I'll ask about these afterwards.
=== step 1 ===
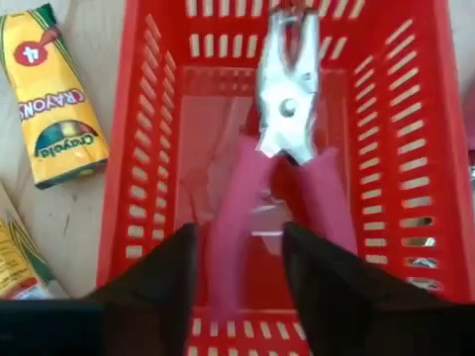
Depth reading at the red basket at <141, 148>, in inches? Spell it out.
four inches

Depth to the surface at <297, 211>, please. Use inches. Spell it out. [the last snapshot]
six inches

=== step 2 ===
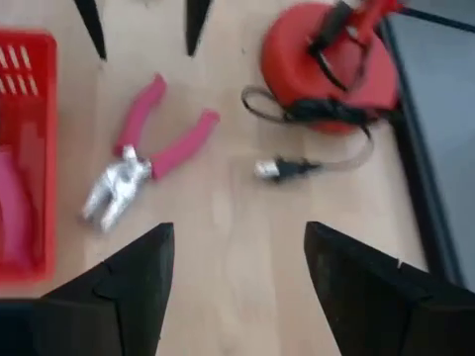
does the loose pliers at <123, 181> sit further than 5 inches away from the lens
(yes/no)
yes

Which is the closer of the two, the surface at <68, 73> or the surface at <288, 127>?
the surface at <68, 73>

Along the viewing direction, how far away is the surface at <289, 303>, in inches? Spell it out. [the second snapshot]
ten inches

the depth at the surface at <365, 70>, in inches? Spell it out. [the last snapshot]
twelve inches

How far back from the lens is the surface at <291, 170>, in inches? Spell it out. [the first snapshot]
six inches

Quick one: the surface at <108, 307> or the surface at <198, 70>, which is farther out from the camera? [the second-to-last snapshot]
the surface at <198, 70>

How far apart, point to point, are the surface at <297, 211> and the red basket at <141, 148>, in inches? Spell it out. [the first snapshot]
three inches

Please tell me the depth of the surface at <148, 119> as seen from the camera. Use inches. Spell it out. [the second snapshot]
ten inches

